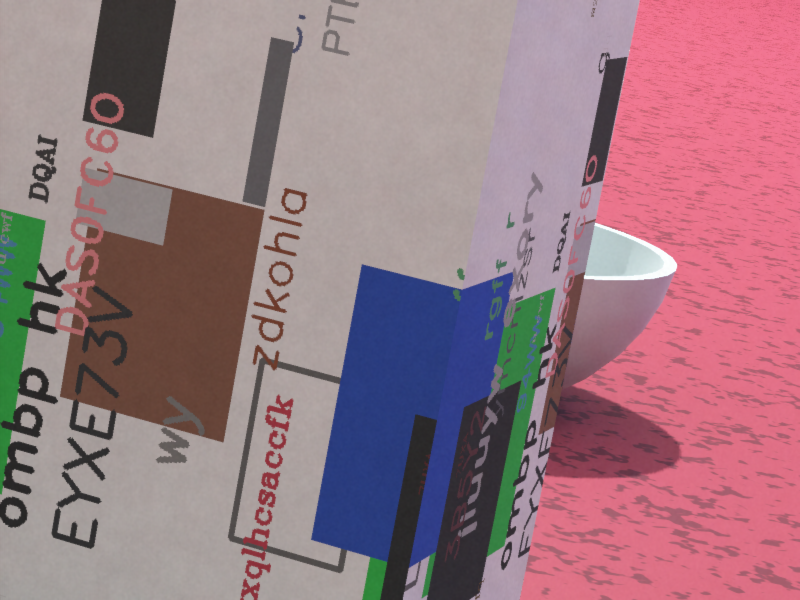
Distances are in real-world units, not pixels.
> What's the distance between pixel [499, 333] and pixel [376, 299]?
roughly 2.4 cm
> So which is further, pixel [137, 341] or pixel [636, 35]?
pixel [636, 35]
> What depth would a depth sensor at the camera report for pixel [499, 333]?
roughly 39.2 cm
> How far does pixel [49, 366] lie from the point of view of this shot?
roughly 39.4 cm
> In this picture, how far from the camera is pixel [84, 190]?
roughly 38.9 cm
> Estimate depth: pixel [376, 299].
roughly 37.5 cm
> What distance is there between pixel [103, 589] and pixel [137, 341]?
roughly 3.6 cm
> What's the depth of pixel [103, 589] in this frame?
roughly 39.5 cm
